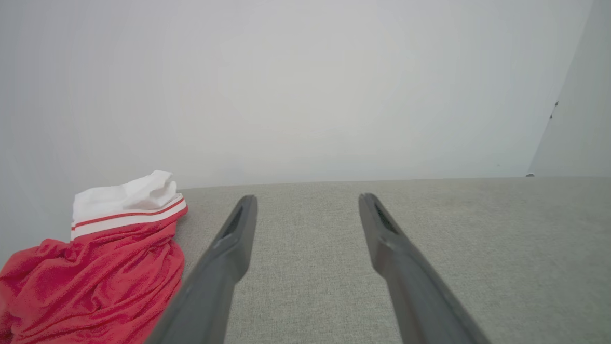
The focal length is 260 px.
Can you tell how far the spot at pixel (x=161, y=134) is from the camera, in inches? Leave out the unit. 22.8
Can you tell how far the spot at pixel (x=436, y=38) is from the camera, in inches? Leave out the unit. 20.8
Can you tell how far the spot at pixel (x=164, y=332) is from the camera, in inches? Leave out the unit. 2.2
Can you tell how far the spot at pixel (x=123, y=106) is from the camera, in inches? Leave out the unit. 21.4
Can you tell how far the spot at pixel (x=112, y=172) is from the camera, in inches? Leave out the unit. 24.4
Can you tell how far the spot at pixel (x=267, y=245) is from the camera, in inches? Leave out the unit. 12.6
